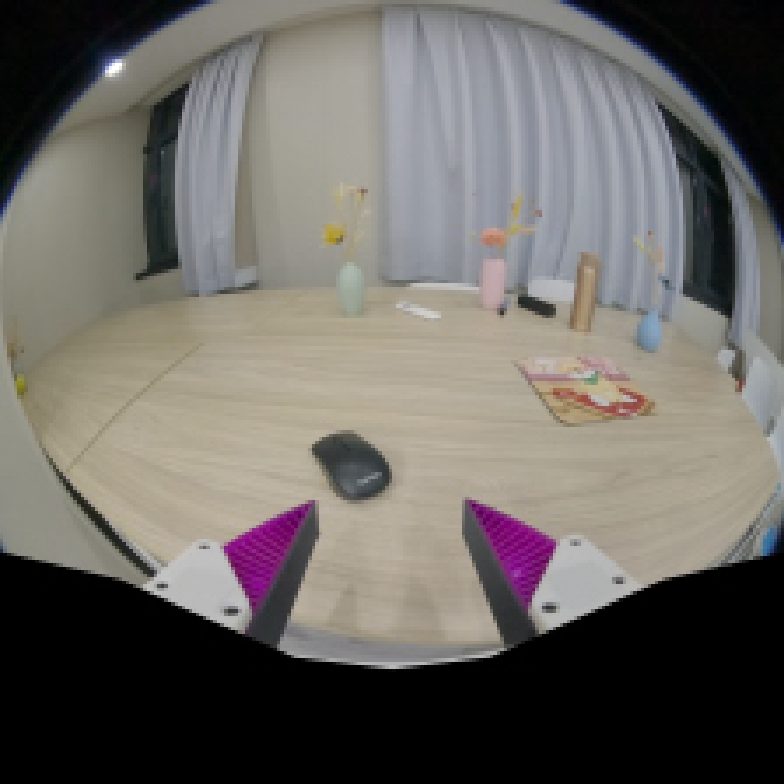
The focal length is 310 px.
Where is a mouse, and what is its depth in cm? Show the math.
Pixel: (355, 470)
Edges: (330, 477), (376, 452)
Size in pixels = √((376 - 330)² + (477 - 452)²) = 52 px
Actual size ≈ 5.3 cm
Depth = focal length × actual size / size in pixels = 310 × 5.3 / 52 = 31.6 cm
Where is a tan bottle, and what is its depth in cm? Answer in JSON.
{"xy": [582, 306], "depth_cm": 66.4}
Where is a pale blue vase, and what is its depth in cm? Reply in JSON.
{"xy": [348, 278], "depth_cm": 69.6}
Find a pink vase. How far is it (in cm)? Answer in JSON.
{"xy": [495, 271], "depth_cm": 74.0}
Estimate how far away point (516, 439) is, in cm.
36.6
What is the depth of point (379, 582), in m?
0.217
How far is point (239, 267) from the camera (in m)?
1.271
